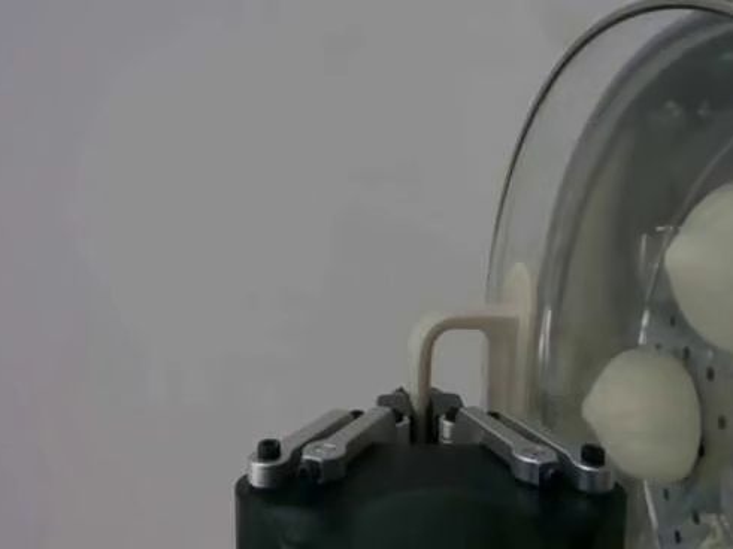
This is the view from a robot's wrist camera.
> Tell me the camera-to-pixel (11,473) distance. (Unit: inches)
18.8 in
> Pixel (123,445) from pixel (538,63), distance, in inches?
21.6 in
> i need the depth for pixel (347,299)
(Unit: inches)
19.2 in
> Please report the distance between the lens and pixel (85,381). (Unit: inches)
18.8 in
